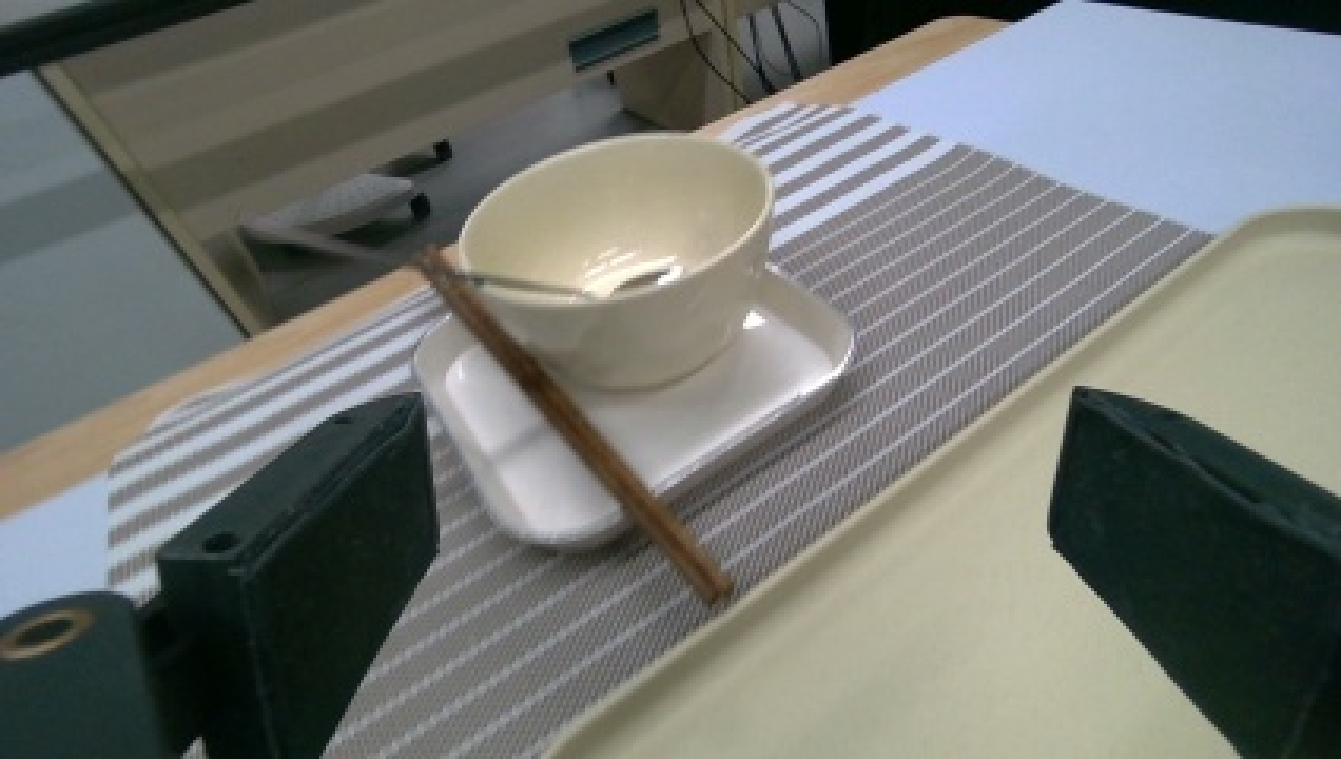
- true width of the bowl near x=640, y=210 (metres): 0.11
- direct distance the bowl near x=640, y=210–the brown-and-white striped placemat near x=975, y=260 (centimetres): 15
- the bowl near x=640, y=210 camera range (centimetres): 31
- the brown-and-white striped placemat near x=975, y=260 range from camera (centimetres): 31
